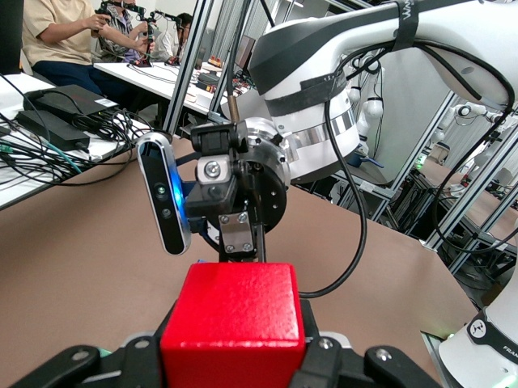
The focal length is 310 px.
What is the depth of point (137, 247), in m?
0.634
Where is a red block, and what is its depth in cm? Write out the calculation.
Pixel: (235, 331)
Endpoints: (167, 325), (302, 325)
Size in the image = 302 - 167 = 135 px
True size ≈ 4.7 cm
Depth = focal length * true size / size in the image = 310 * 4.7 / 135 = 10.8 cm
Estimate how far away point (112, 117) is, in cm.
108.6
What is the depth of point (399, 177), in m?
2.034
